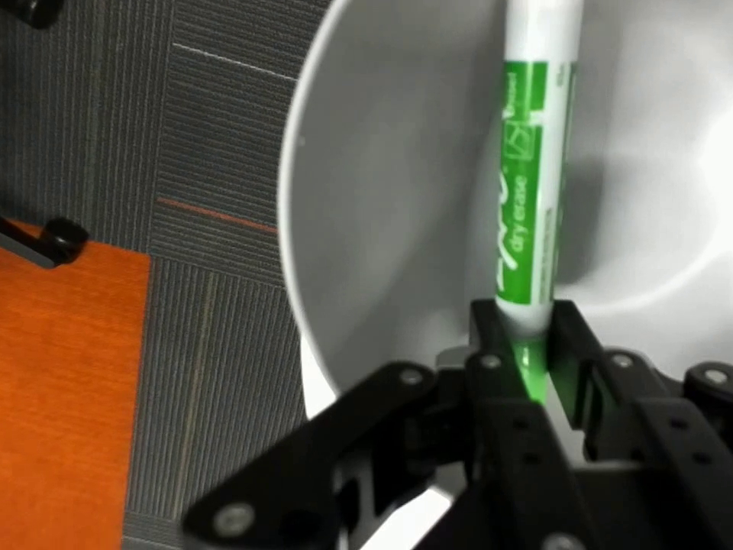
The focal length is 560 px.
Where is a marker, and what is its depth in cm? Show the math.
Location: (528, 184)
Opposite edges: (500, 195), (560, 201)
Apparent size = √((560 − 500)² + (201 − 195)²) = 60 px
Real size ≈ 1.5 cm
Distance = focal length × real size ÷ apparent size = 560 × 1.5 ÷ 60 = 14.0 cm
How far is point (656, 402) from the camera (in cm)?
10.3
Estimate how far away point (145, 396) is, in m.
1.084
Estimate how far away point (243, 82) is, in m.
0.856
